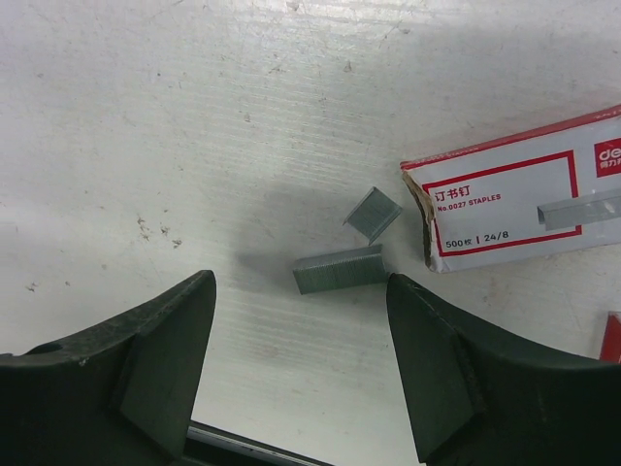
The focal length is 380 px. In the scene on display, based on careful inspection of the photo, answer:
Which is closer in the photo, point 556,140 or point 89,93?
point 556,140

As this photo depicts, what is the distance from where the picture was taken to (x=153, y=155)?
0.153 metres

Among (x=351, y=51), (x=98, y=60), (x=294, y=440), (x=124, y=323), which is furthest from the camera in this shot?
(x=294, y=440)

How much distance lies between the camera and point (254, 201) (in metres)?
0.150

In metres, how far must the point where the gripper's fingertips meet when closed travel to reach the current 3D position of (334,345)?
0.040

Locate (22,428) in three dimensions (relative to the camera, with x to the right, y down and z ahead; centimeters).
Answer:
(-4.0, 2.7, 5.3)

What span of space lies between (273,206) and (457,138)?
7.0 centimetres

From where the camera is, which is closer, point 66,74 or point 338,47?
point 338,47

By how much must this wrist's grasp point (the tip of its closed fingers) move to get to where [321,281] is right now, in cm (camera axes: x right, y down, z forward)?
(0.8, 0.1, 0.5)

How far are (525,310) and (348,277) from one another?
2.63 inches

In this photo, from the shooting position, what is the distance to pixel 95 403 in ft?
0.212

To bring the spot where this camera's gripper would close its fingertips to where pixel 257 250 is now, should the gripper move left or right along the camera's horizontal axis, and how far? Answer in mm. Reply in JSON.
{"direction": "left", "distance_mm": 18}

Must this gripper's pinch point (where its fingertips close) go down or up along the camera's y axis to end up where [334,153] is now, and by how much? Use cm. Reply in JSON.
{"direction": "up", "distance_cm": 4.6}

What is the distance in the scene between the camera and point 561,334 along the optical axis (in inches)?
5.58

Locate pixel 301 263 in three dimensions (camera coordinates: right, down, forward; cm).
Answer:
(-0.3, 1.3, 15.6)

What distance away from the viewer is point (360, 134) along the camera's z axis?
0.130 metres

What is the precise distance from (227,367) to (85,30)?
157 mm

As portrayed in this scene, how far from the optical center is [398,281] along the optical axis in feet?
0.440

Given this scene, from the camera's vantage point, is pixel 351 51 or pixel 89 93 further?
pixel 89 93

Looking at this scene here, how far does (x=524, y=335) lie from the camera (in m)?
0.145

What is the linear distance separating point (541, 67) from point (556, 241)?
0.052 meters

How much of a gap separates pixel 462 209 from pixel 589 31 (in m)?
0.058

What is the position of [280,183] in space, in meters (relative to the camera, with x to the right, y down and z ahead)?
(-0.010, -0.018, 0.145)

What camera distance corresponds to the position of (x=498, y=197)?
0.117 m

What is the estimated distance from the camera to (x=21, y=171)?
17.3 centimetres

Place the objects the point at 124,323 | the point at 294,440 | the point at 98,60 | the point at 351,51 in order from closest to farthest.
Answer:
the point at 124,323 < the point at 351,51 < the point at 98,60 < the point at 294,440

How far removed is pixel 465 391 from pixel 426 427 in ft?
0.104
